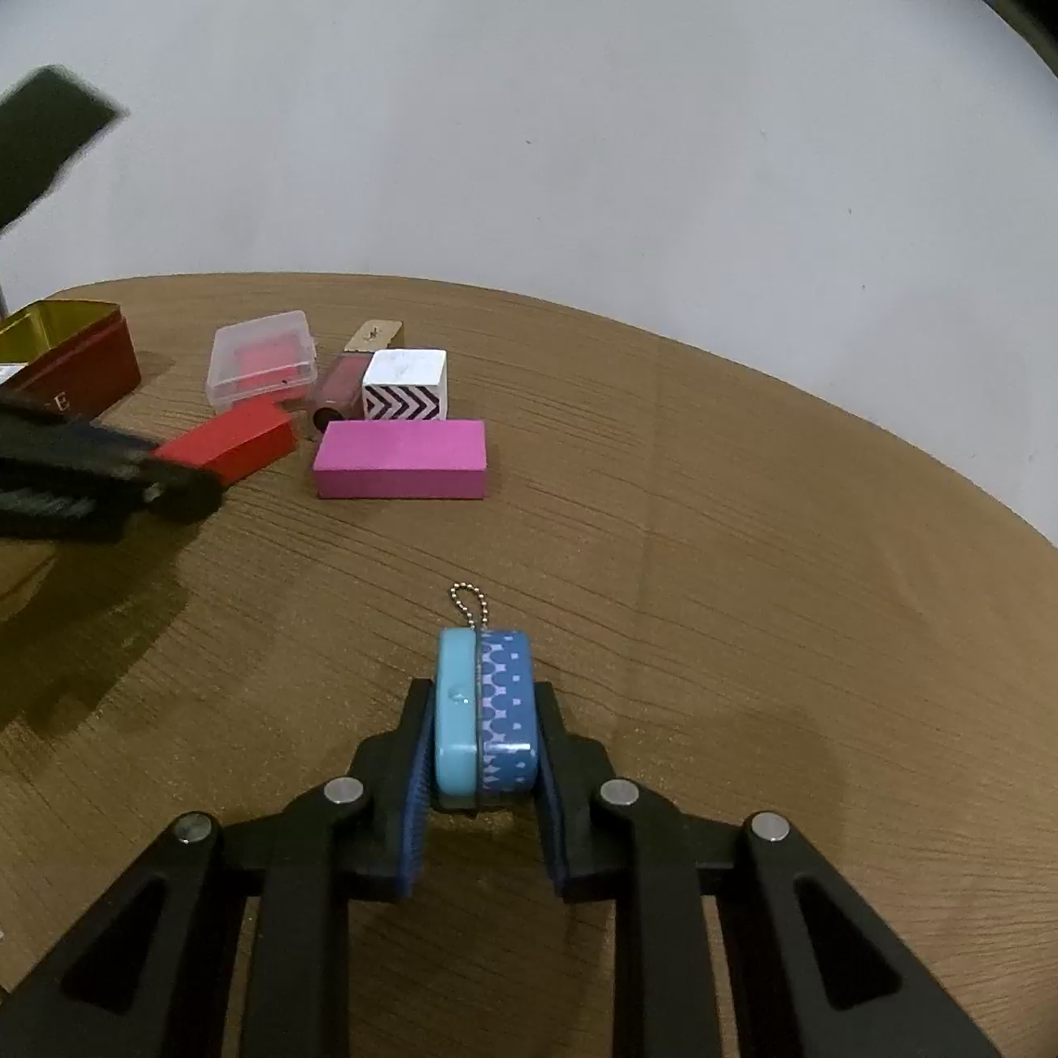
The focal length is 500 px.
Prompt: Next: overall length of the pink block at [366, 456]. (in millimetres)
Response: Approximately 61 millimetres.

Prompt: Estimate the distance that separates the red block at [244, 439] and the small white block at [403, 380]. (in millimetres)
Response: Approximately 66 millimetres.

